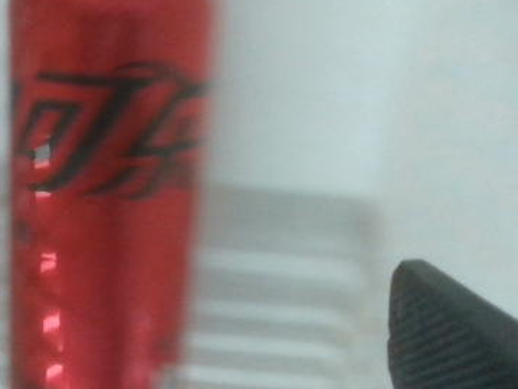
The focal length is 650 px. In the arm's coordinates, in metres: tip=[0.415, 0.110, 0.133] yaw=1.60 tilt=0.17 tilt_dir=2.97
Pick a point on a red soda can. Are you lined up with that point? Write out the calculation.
Red soda can: pixel (111, 182)
Where the gripper would land: (176, 180)
Gap right in the picture ≈ -0.020 m
Gap up in the picture ≈ 0.012 m
Picture right, in the arm's axes = (cos(yaw), sin(yaw)) = (cos(1.60), sin(1.60)) = (-0.029, 1.000)
Picture up, in the arm's axes = (-sin(yaw), cos(yaw)) = (-1.000, -0.029)
Move = gap right · picture right + gap up · picture up = -0.020 · (-0.029, 1.000) + 0.012 · (-1.000, -0.029) = (-0.011, -0.020) m
Target = tip + move = (0.415, 0.110) + (-0.011, -0.020) = (0.404, 0.090) m
Length of the move = √((-0.011)² + (-0.020)²) = 0.023 m
Lined up (within 0.02 m)? 0.023 ≥ 0.02, so no
